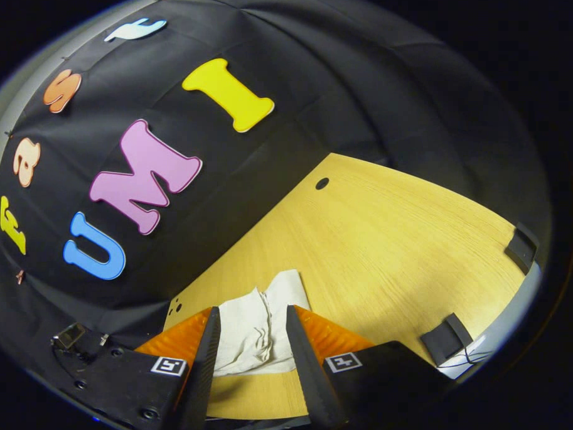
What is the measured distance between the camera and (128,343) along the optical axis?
2.005ft

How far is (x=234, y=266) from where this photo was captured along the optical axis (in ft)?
2.206

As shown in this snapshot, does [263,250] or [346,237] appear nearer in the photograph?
[346,237]

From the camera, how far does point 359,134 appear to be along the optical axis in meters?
0.657

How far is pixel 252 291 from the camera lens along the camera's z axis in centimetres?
49.0

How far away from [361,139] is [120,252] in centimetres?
105.8

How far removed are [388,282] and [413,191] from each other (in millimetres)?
242

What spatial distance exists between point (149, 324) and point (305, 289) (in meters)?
0.949

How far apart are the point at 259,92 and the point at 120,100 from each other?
0.442 m

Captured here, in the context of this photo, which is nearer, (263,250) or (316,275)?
(316,275)

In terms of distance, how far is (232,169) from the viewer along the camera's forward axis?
2.028 feet

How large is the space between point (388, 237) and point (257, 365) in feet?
1.249

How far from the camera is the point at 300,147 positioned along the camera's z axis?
2.174 ft

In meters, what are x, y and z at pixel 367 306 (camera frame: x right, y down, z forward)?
(0.146, 0.170, 0.291)

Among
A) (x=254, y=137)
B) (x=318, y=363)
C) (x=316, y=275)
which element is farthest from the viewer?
(x=254, y=137)

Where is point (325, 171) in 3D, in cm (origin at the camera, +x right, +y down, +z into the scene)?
(14.8, -18.0, 72.0)

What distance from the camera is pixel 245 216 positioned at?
0.725 m

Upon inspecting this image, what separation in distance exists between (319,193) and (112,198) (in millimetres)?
715

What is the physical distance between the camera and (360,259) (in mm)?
375

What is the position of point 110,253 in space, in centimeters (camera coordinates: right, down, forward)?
(-69.4, 17.4, 56.3)

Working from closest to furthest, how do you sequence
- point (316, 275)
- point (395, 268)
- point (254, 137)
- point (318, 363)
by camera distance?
point (318, 363) < point (395, 268) < point (316, 275) < point (254, 137)

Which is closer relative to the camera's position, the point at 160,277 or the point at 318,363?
the point at 318,363

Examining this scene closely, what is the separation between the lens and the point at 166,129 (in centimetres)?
47.3
